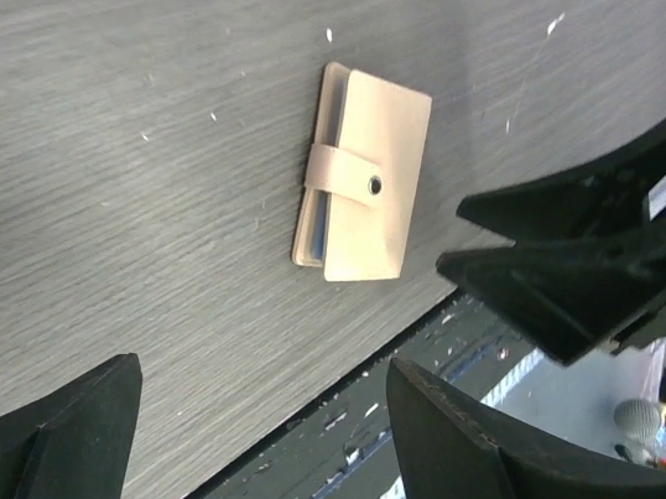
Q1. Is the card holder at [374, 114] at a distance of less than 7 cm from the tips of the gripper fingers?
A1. no

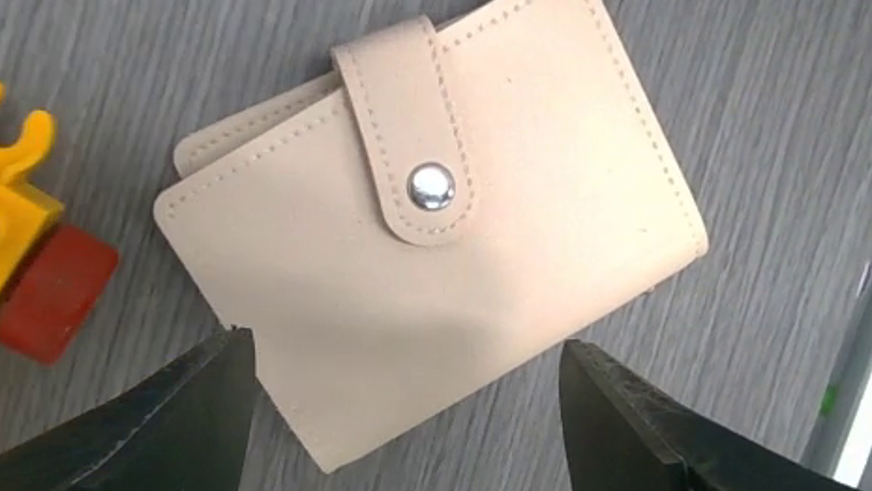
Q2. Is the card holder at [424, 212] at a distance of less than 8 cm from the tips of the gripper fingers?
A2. yes

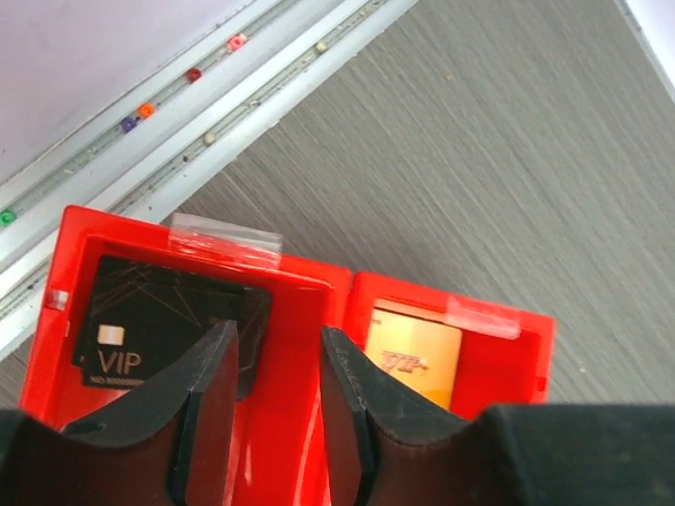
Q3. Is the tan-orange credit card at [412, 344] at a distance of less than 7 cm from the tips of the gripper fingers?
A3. no

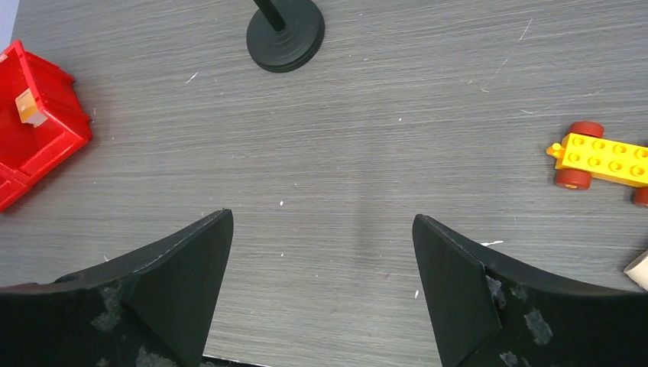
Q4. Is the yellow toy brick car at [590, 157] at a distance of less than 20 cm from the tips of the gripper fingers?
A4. no

